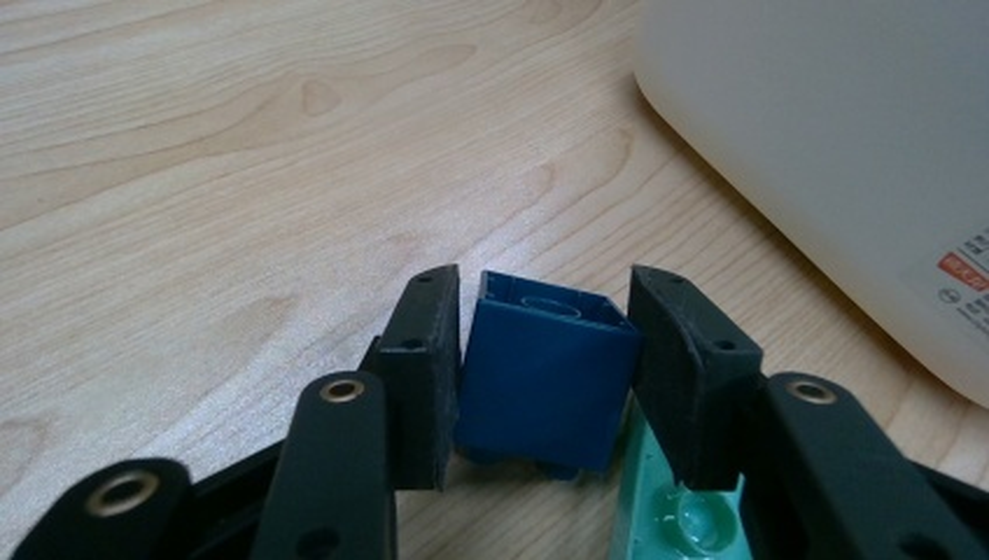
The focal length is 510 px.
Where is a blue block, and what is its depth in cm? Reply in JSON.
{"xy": [551, 355], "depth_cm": 8.2}
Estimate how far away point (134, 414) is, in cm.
10.1
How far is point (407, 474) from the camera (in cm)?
7.3
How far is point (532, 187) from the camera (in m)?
0.149
